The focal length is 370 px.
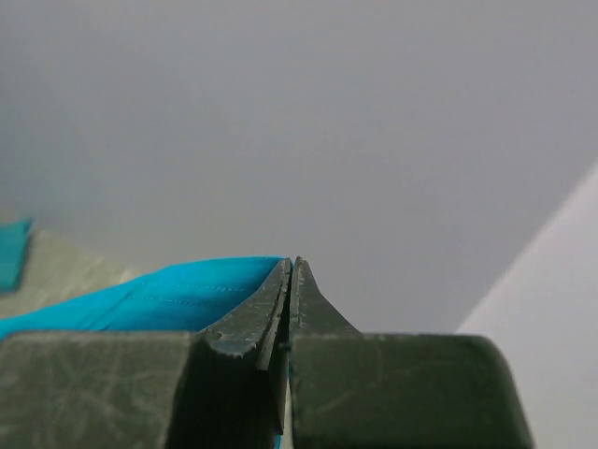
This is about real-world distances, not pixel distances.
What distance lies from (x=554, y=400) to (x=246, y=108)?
596 millimetres

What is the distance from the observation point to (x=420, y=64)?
513 mm

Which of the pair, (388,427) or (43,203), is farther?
(43,203)

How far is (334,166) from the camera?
2.066ft

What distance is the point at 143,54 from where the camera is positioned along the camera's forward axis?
611mm

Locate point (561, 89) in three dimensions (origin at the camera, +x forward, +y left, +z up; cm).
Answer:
(48.1, -33.6, 17.6)

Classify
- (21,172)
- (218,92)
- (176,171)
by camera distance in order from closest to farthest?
(218,92)
(176,171)
(21,172)

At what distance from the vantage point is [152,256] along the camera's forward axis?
85.2 cm

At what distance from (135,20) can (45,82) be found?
0.246 m

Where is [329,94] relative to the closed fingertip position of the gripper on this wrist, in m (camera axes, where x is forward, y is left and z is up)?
(0.418, -0.041, 0.217)

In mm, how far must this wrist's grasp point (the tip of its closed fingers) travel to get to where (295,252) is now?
597

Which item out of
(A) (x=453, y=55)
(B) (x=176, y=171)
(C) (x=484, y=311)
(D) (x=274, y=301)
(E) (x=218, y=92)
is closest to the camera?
(D) (x=274, y=301)

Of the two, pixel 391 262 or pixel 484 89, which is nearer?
pixel 484 89

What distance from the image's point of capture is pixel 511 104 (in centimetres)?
50.8

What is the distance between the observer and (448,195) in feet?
1.984

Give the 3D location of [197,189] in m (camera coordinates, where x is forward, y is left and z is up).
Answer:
(0.725, 0.214, 0.065)

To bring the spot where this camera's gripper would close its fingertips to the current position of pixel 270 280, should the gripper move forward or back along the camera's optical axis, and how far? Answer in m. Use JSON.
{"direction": "back", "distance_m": 0.030}

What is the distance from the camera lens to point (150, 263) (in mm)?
865

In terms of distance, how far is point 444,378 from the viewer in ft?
0.103

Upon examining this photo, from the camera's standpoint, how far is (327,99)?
573 millimetres

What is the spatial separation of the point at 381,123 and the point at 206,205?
38.0 centimetres

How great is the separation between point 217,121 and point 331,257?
1.090 feet

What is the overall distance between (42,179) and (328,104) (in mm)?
672

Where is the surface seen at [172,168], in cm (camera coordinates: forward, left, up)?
(71.4, 26.0, 10.4)

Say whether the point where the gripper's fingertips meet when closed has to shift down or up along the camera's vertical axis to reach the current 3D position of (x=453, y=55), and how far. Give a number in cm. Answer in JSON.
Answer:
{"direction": "up", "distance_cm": 24.5}

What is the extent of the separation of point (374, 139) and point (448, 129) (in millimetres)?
112

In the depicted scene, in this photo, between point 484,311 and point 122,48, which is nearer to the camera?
point 122,48
